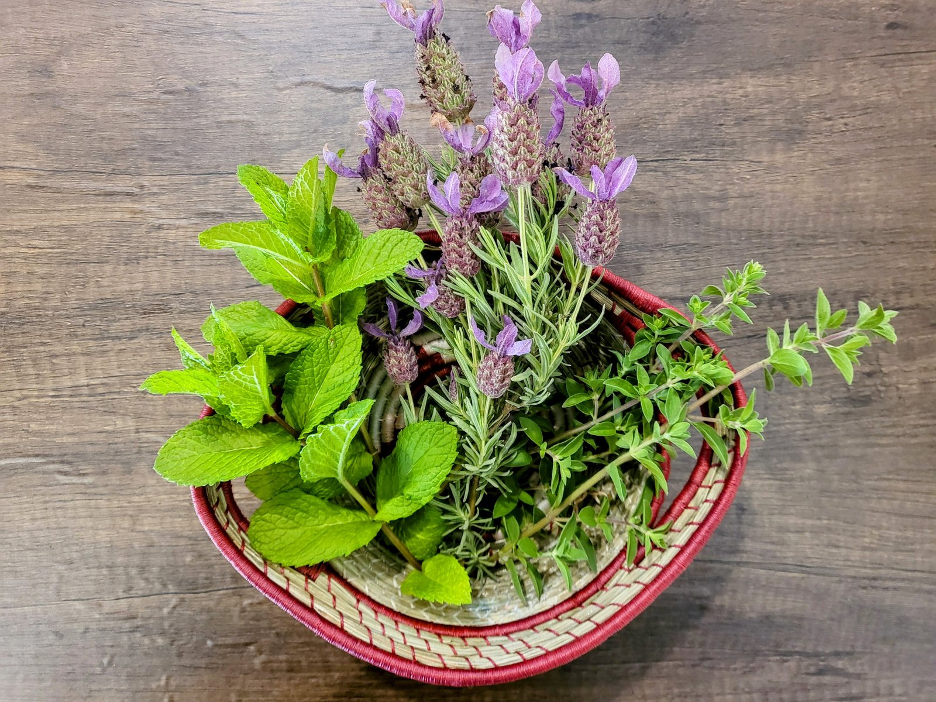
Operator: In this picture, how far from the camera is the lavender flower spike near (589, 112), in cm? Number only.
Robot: 29.9
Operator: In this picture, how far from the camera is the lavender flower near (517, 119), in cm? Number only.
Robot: 27.2
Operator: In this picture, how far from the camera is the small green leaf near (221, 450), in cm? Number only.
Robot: 30.4
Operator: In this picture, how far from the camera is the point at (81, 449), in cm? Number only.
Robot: 42.8
